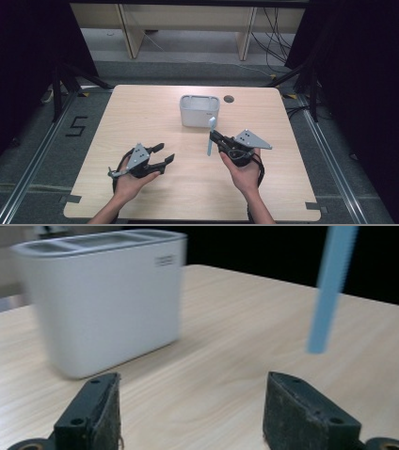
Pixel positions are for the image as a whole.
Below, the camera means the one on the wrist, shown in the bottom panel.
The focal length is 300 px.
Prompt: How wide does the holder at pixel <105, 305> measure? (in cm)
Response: 13.9 centimeters.

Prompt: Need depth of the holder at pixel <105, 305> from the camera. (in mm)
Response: 255 millimeters.

